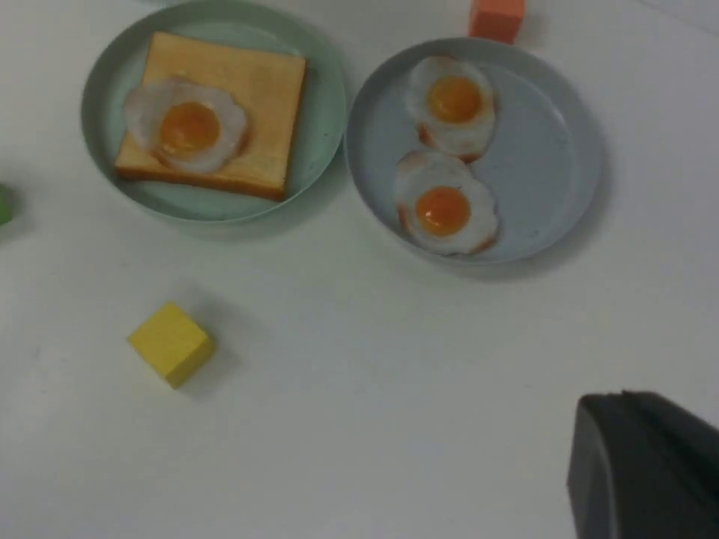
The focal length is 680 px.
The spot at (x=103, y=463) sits 41.2 centimeters from the camera.
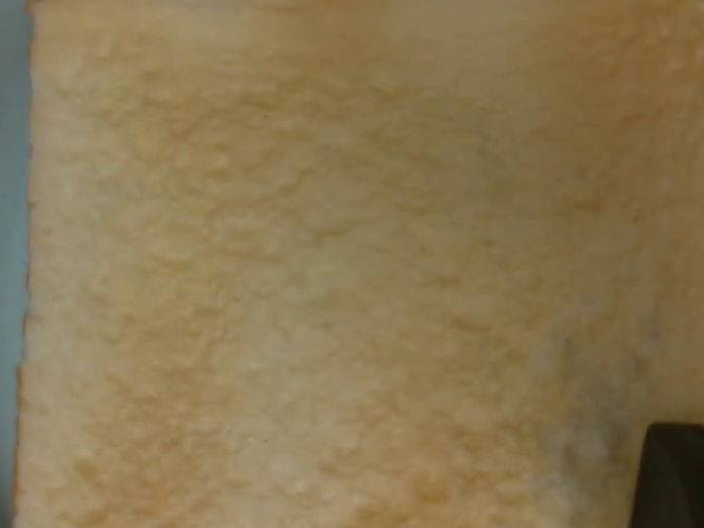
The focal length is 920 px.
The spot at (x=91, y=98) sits 13.9 centimeters from the camera.
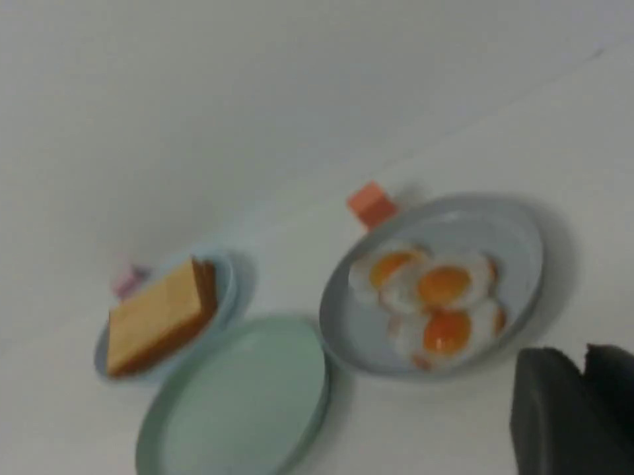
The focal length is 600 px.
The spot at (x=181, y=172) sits 64.6 centimeters from the camera.
